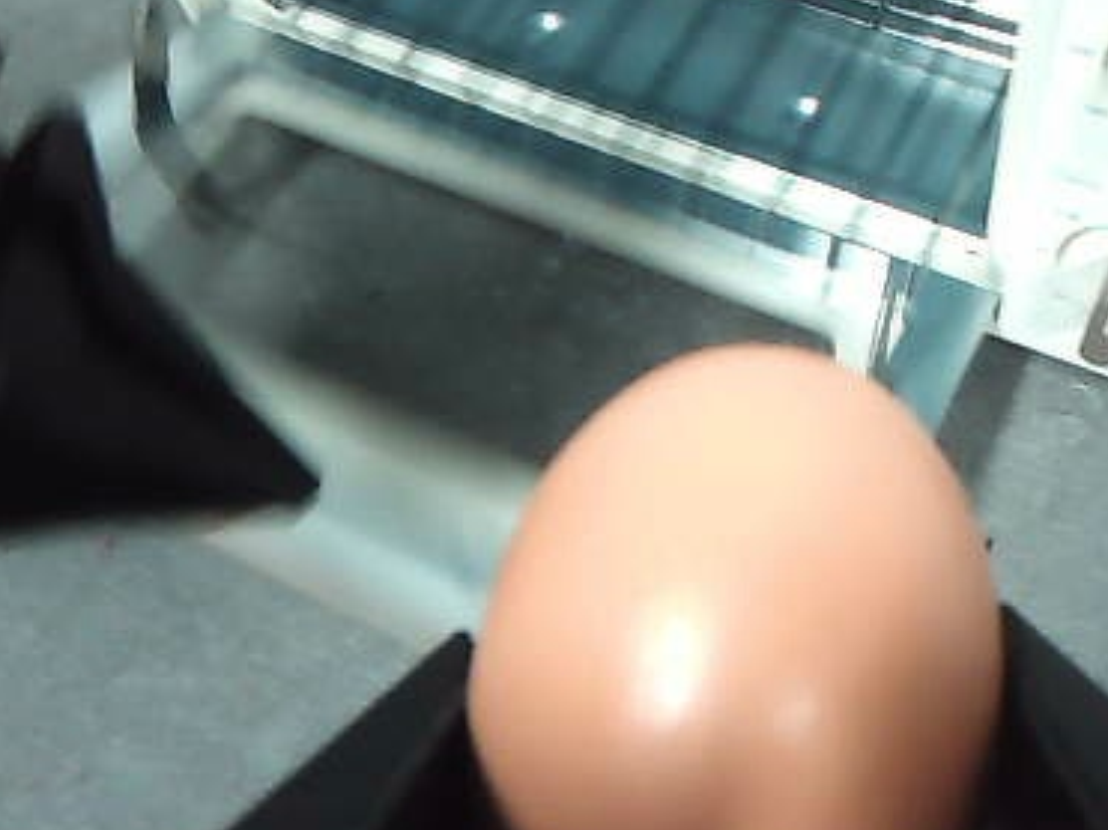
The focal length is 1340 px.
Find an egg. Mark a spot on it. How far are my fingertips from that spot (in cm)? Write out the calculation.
Where the fingertips would meet: at (736, 662), depth: about 12.3 cm
Egg: at (739, 664), depth: about 9.2 cm
Ahead = object depth - fingertip depth = 9.2 - 12.3 = -3.1 cm
Right of the fingertips: about 0.0 cm
Down from the fingertips: about -0.7 cm
Straight-line distance = sqrt(ahead^2 + right^2 + down^2) = sqrt((-3.1)^2 + 0.0^2 + (-0.7)^2) = 3.2 cm
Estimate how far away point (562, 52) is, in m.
0.475
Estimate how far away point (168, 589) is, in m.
0.402
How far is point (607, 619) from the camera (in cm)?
9.5
